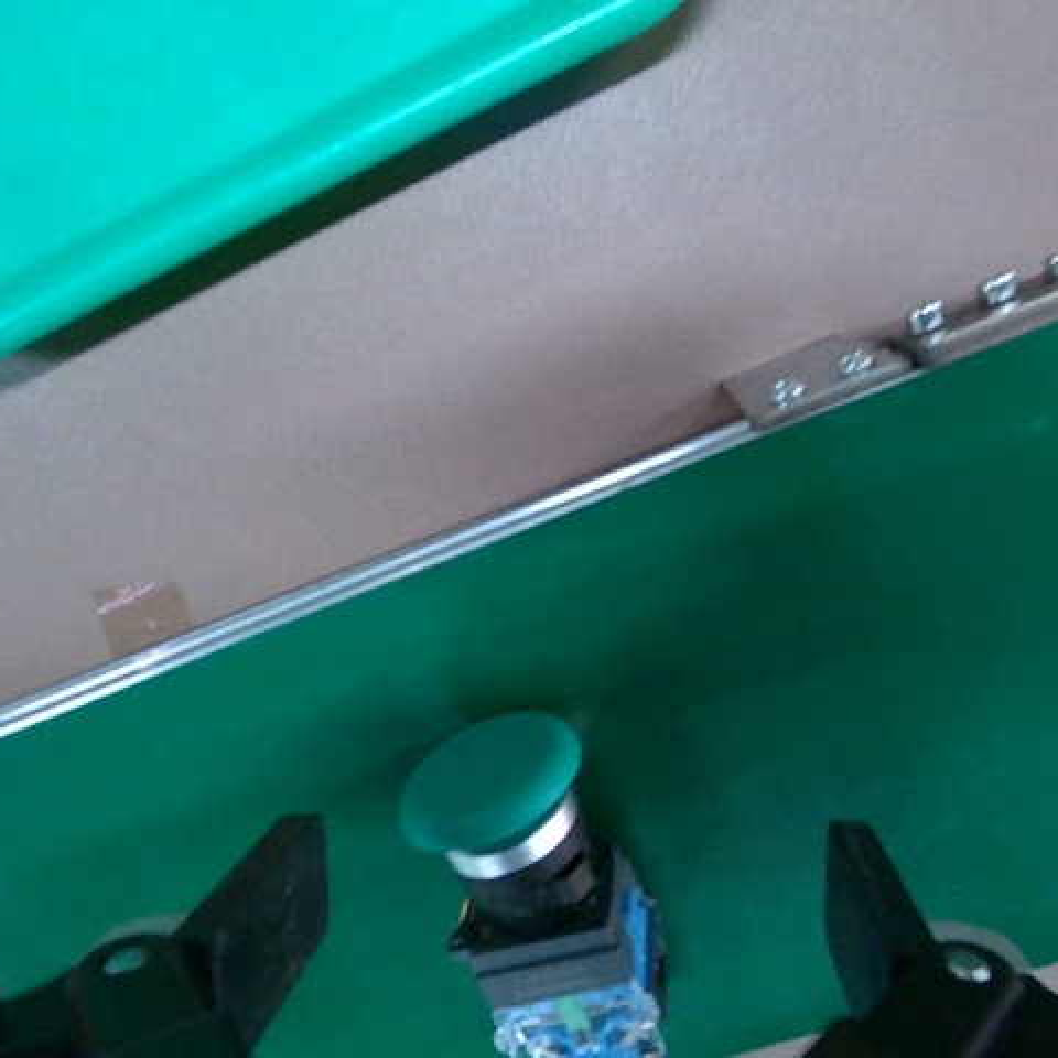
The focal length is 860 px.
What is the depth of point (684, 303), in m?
0.23
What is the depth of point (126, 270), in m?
0.21
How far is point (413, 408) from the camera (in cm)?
24.0
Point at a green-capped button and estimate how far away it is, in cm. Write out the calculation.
Pixel: (494, 781)
Endpoints: (408, 840), (571, 731)
Size in pixels = sqrt((571 - 408)**2 + (840 - 731)**2) = 196 px
Real size ~ 4.1 cm
Depth = focal length * real size / size in pixels = 860 * 4.1 / 196 = 18.0 cm
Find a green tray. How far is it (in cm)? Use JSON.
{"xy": [113, 137], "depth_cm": 21.8}
